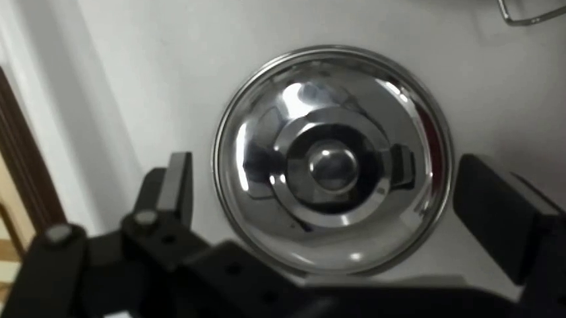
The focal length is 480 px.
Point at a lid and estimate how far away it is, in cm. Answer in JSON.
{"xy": [334, 148], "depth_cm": 19.0}
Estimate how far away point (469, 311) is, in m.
0.089
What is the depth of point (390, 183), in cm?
18.7
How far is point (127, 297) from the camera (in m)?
0.112
